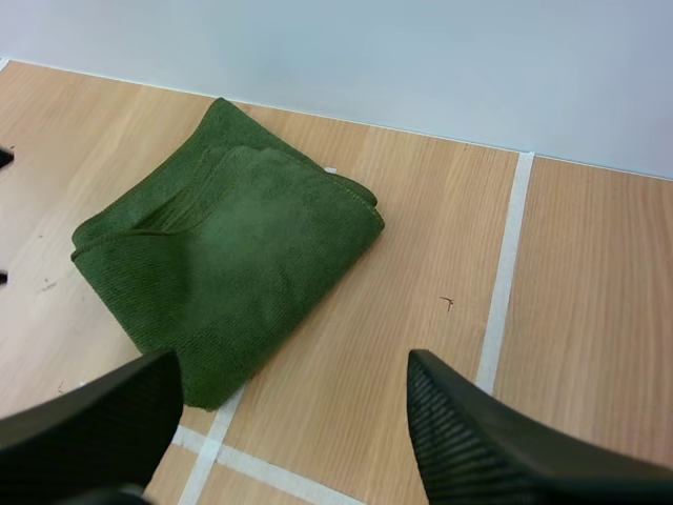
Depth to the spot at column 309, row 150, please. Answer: approximately 38.3 centimeters
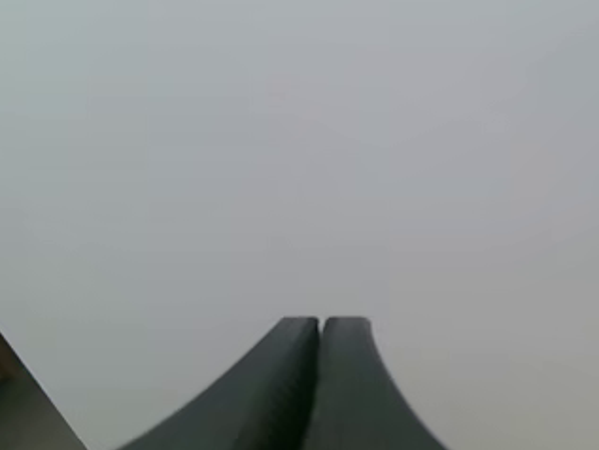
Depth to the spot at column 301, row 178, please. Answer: approximately 45.4 centimeters
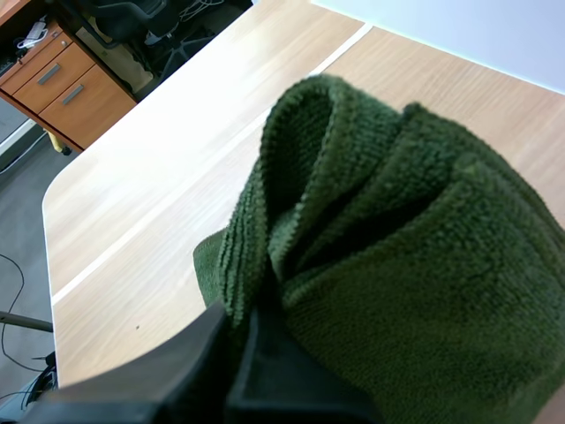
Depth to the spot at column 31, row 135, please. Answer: approximately 256.3 centimeters
